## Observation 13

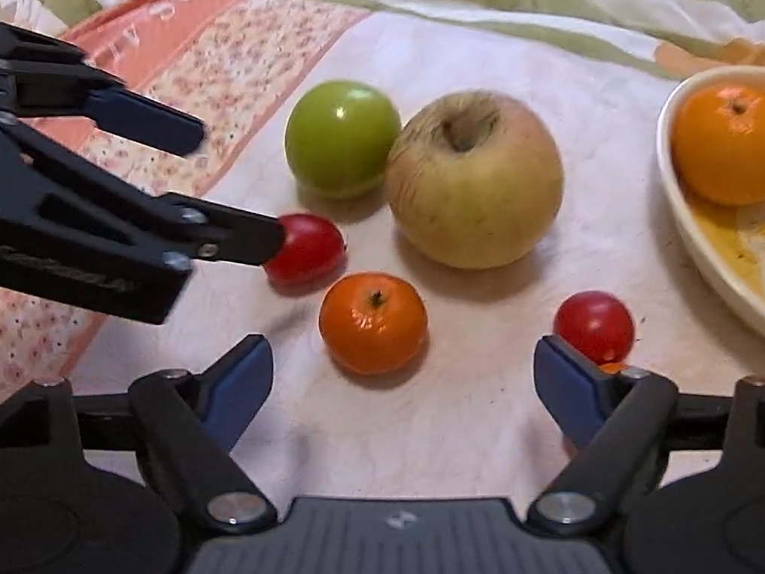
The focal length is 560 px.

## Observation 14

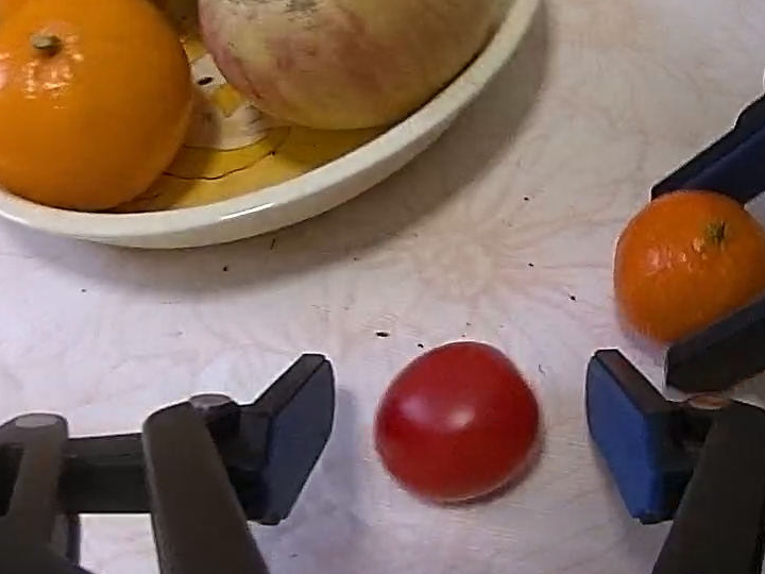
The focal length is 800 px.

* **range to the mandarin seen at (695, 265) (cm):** 15.8
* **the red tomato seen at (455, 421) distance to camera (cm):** 14.4
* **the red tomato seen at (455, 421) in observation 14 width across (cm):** 3.3
